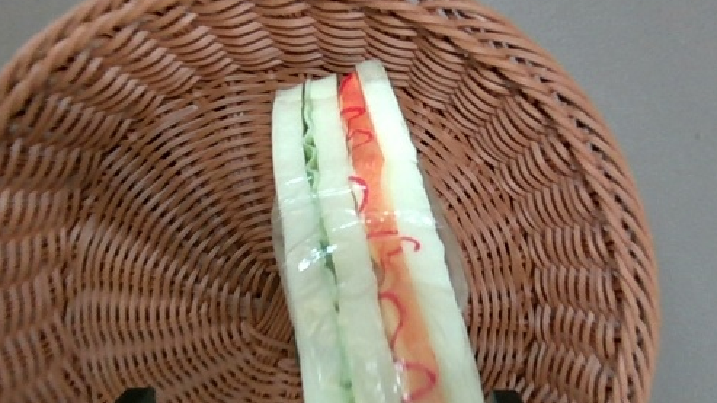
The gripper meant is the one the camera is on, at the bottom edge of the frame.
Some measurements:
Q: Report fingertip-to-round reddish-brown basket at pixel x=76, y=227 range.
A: 160 millimetres
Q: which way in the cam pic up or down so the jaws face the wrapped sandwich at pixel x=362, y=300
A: up
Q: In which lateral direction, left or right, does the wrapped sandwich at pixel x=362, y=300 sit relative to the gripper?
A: right
